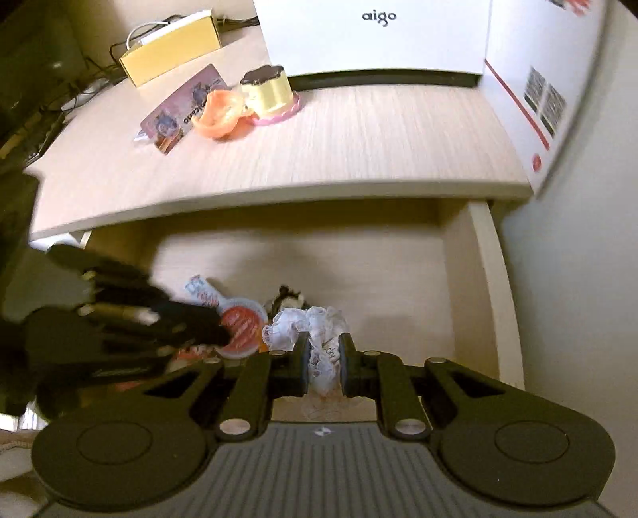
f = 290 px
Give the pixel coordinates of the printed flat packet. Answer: <179, 111>
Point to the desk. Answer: <339, 159>
